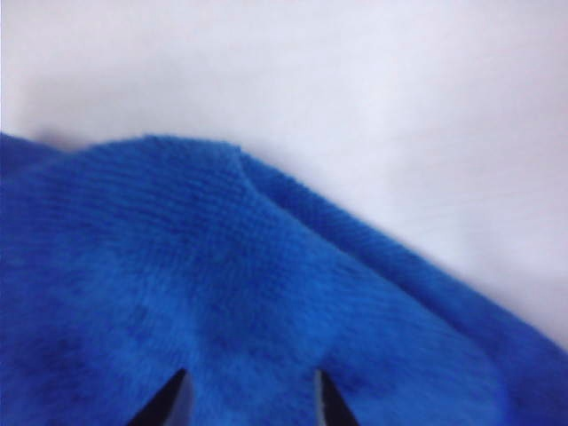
Q1. Could you work out how far sideways the hand needs to shift to line up with the bright blue rag?
A1. left 2.7 centimeters

Q2. What is the depth gap between the gripper fingertips and the bright blue rag, along the approach direction only?
A2. 2.7 centimeters

Q3. How much should the hand move up or down, in its own frame, to line up with the bright blue rag?
A3. up 1.5 centimeters

